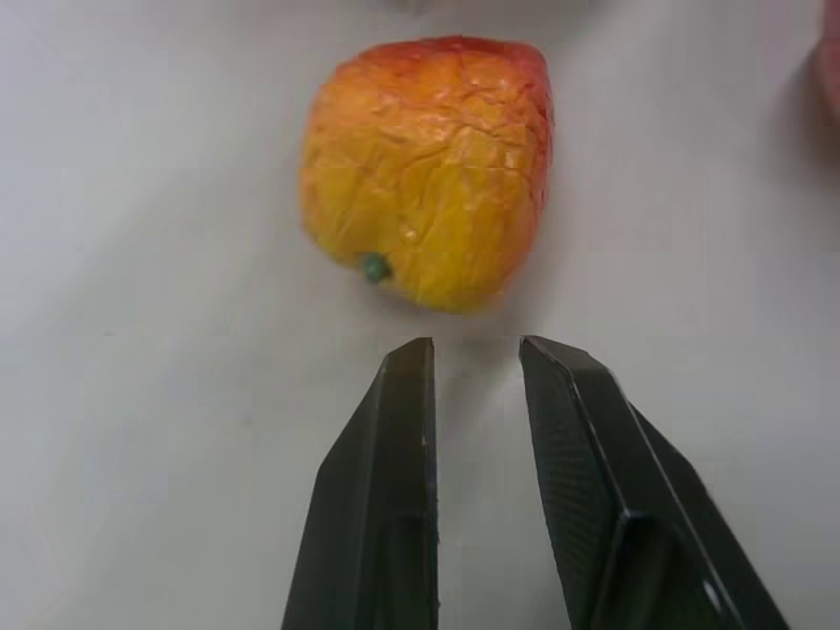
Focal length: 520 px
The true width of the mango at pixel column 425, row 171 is 0.049 m.
